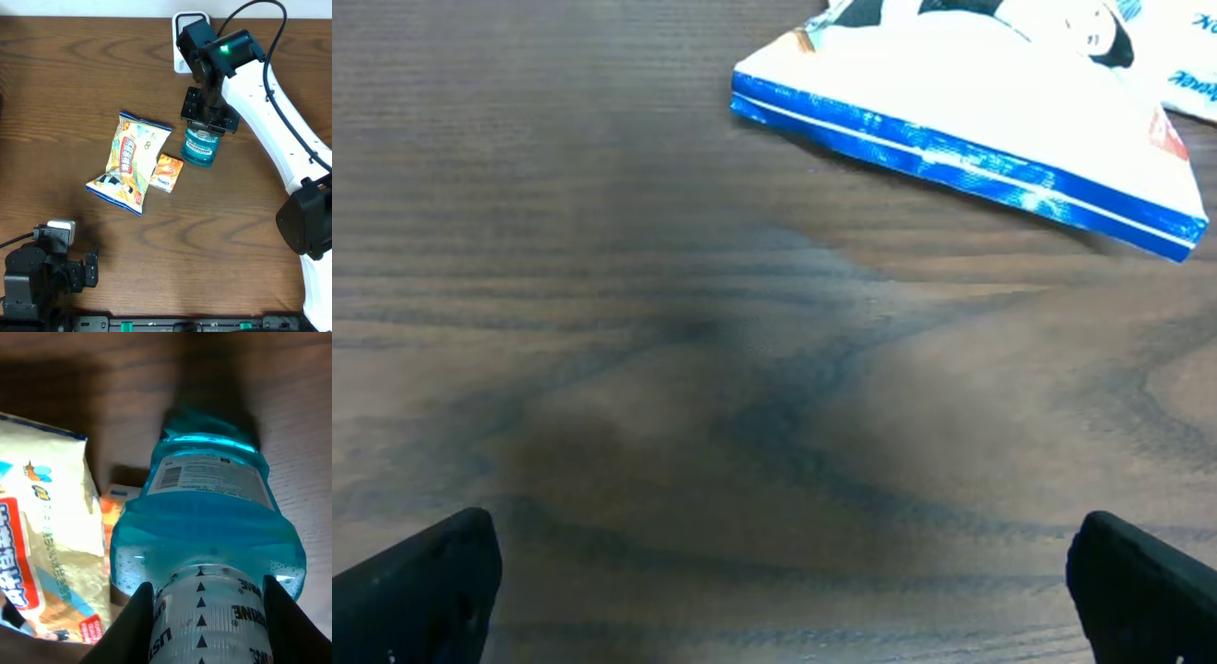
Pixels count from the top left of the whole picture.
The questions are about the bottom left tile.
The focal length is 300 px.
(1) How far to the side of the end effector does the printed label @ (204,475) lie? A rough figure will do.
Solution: right: 1mm
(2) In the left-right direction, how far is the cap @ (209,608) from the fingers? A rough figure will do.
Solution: right: 2mm
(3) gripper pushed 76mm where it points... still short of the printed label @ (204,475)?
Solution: no
